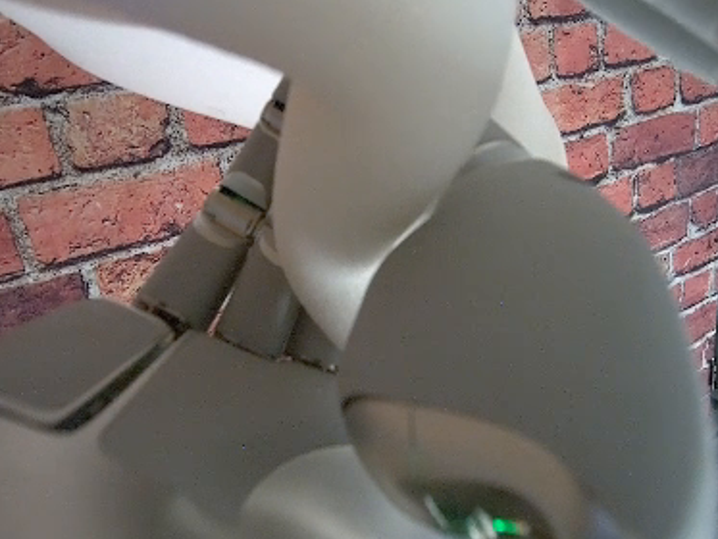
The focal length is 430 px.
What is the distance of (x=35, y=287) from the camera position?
38.4 centimetres

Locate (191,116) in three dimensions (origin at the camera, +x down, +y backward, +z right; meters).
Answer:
(-0.137, -0.408, -0.163)

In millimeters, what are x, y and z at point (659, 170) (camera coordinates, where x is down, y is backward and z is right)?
(-144, -680, 468)

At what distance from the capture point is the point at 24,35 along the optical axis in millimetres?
347

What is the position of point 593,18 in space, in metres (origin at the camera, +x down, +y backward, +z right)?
(-0.311, -0.577, 0.313)

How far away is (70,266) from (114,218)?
0.06 m

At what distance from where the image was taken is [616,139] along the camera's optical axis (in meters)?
0.63

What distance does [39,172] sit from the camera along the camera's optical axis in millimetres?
370

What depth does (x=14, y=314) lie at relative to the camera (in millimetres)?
381

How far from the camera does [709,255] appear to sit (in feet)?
2.56

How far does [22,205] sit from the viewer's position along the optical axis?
1.211 ft

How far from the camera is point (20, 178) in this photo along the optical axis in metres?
0.36

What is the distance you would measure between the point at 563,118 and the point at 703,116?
0.29 metres

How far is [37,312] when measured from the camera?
1.272 feet
